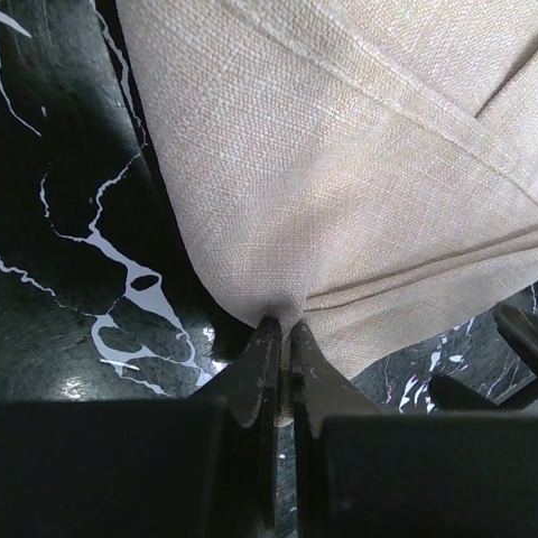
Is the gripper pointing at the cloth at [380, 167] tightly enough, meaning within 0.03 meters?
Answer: no
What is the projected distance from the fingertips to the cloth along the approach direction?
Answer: 0.037 meters
